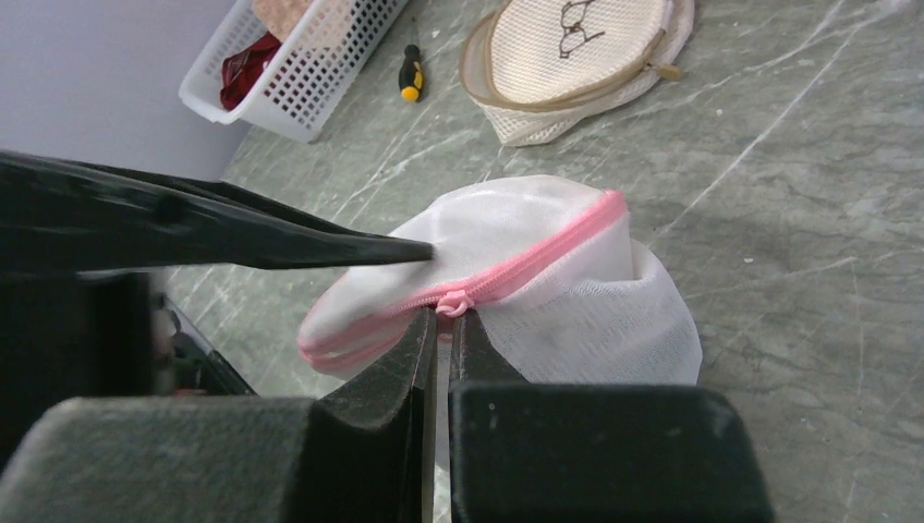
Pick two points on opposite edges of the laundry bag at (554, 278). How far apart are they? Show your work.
Actual size ≈ 11.6 cm
Endpoints: (346, 273), (672, 282)
Size in pixels = √((672 - 346)² + (282 - 273)²) = 326 px
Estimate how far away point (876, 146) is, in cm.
25.0
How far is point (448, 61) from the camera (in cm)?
50.5
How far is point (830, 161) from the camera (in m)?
0.260
